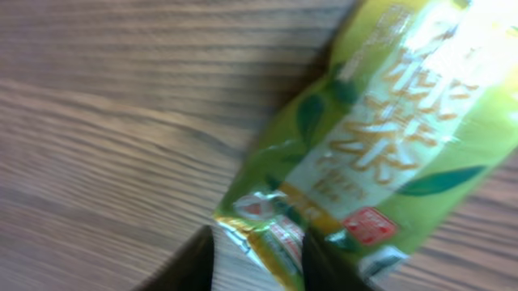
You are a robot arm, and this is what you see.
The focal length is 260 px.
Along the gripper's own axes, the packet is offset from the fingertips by 4 centimetres to the right, 3 centimetres up and 0 centimetres forward.
